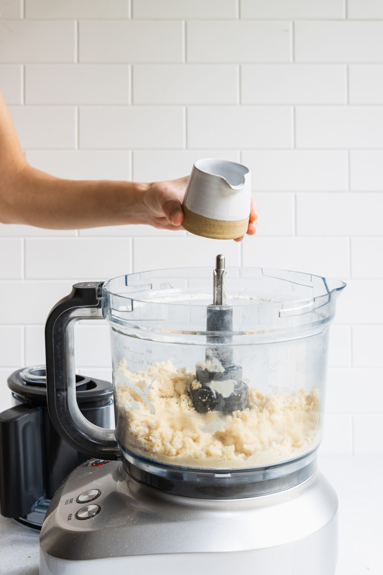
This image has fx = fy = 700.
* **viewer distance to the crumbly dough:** 65.1 cm.
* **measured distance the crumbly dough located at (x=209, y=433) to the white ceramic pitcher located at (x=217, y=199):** 22.5 cm.
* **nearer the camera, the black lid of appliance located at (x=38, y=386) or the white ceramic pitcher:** The white ceramic pitcher.
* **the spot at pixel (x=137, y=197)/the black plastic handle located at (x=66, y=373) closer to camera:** The black plastic handle located at (x=66, y=373).
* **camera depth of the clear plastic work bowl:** 65.4 cm.
